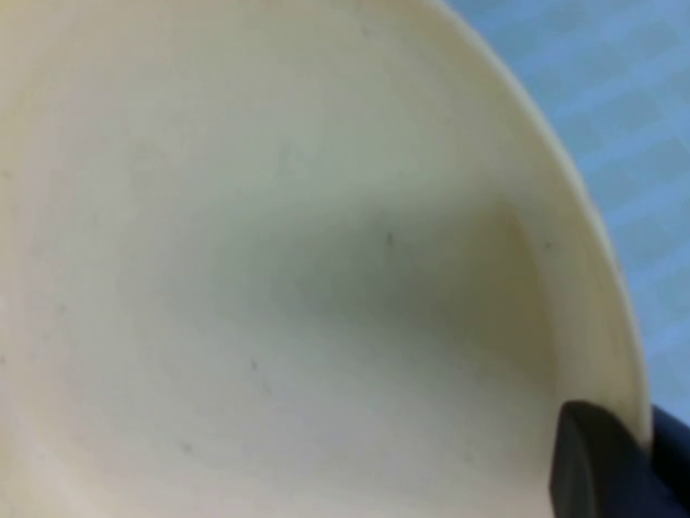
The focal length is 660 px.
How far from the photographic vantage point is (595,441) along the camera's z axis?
0.325 feet

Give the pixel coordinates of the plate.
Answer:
(294,258)

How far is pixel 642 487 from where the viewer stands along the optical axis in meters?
0.087

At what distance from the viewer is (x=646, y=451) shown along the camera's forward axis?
10.0cm

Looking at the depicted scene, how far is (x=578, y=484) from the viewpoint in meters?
0.101

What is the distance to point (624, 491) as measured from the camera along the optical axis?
8.6 centimetres

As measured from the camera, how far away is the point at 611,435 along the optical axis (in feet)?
0.329

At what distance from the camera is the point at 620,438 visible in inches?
3.91
